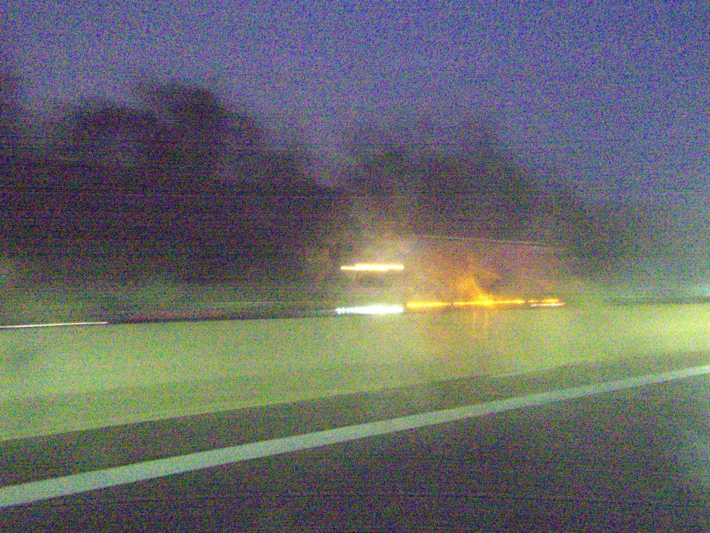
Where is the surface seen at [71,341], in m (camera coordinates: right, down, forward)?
(-2.68, 0.69, 4.21)

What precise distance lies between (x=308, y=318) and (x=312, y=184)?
40718 mm

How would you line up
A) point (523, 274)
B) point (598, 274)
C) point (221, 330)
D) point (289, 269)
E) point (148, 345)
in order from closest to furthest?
1. point (148, 345)
2. point (221, 330)
3. point (523, 274)
4. point (289, 269)
5. point (598, 274)

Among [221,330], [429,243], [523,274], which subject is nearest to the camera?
[221,330]

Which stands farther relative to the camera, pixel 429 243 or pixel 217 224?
pixel 217 224

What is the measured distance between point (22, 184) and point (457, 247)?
31.5m

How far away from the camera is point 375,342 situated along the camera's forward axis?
225 inches

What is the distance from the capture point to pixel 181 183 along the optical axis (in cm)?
2964

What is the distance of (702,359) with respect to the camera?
7203mm

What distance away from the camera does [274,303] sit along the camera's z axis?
5921mm

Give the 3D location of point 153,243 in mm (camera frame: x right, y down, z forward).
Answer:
(-13234, -1460, 29115)

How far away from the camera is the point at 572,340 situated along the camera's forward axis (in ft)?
24.3

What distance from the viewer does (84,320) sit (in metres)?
4.51

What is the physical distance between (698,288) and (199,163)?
25.9 meters

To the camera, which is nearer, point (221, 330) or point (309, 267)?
point (221, 330)

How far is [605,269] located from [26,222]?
54.7 meters

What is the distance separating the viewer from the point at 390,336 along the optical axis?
19.0 feet

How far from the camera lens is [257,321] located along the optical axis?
200 inches

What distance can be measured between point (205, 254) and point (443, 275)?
17.7 m

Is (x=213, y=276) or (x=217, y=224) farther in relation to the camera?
(x=217, y=224)

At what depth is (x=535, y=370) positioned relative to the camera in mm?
6585

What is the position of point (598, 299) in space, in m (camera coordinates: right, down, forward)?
(4.69, 0.61, 8.28)

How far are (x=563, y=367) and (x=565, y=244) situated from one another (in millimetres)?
21382
